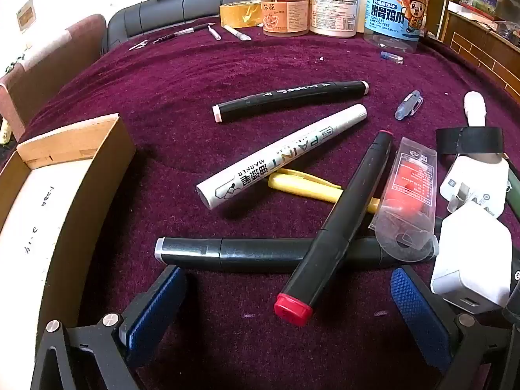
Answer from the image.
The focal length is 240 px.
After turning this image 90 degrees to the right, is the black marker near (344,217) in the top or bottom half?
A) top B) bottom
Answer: B
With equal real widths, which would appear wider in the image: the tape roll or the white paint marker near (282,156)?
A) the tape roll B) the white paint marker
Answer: B
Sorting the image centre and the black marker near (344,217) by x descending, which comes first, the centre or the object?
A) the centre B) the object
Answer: B
